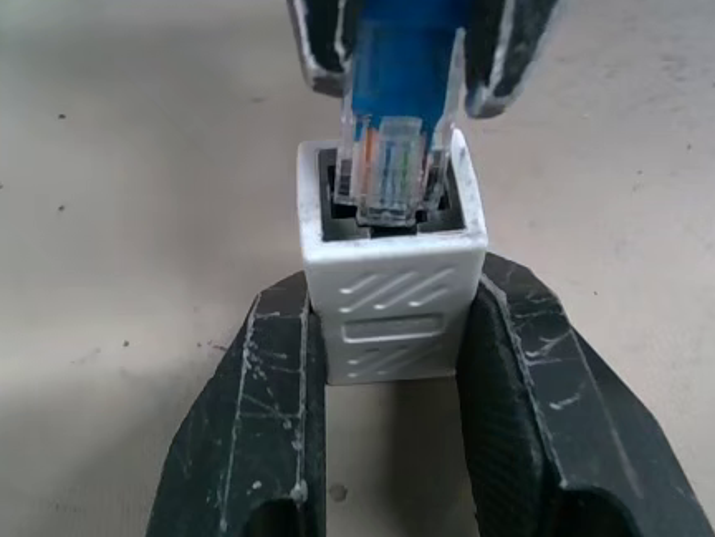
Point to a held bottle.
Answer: Not found.
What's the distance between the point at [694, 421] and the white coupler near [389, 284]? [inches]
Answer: 1.8 inches.
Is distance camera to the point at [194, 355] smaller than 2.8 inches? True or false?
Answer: False.
